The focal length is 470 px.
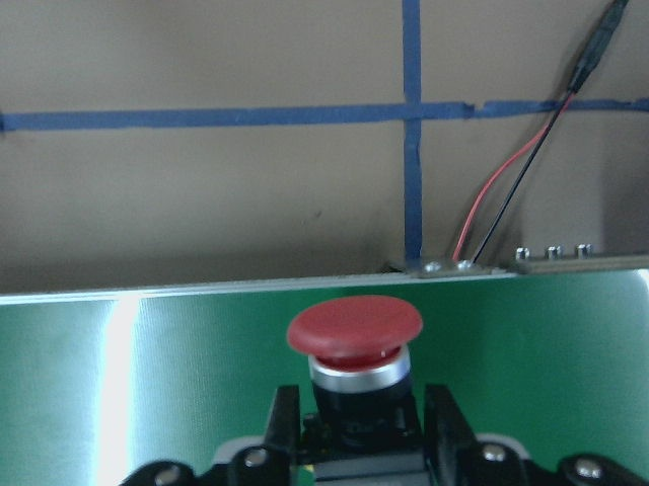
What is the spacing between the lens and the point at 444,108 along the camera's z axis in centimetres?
27.4

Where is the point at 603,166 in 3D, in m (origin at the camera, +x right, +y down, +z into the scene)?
(0.163, -0.045, 0.277)

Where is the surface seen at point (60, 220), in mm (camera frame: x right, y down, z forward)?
(-154, -13, 272)

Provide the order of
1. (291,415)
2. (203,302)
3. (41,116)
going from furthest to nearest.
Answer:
(41,116) → (203,302) → (291,415)

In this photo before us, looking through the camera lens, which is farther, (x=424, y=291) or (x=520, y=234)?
(x=520, y=234)

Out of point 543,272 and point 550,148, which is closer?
point 543,272

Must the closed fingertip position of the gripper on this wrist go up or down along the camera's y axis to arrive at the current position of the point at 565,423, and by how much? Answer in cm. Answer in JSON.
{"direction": "down", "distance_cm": 2.4}

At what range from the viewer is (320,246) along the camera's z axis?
10.85 inches

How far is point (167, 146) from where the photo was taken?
0.891 feet

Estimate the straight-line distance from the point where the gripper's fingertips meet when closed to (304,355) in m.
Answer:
0.05

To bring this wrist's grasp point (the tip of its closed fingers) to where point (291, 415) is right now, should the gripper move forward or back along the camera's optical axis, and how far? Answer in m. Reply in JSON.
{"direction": "back", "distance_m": 0.023}

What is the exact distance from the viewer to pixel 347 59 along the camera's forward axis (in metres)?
0.27

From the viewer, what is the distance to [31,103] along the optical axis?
0.27 m

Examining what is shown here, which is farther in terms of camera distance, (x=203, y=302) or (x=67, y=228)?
(x=67, y=228)

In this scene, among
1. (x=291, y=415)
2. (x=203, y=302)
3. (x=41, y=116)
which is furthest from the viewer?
(x=41, y=116)

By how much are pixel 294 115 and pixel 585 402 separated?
0.21 meters

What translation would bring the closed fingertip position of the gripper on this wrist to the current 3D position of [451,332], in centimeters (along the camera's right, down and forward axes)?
(4.3, -1.8, 4.7)

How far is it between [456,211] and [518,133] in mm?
58

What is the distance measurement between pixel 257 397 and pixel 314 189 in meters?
0.12

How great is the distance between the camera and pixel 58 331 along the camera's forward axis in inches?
8.03

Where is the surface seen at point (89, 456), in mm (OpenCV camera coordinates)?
(-105, 95, 208)

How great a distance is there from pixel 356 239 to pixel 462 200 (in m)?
0.07

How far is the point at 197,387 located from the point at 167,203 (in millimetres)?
114

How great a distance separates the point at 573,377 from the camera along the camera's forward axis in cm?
21.0

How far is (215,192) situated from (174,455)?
0.14 meters

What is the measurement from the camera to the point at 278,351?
20.6cm

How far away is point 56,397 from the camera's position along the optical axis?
0.21m
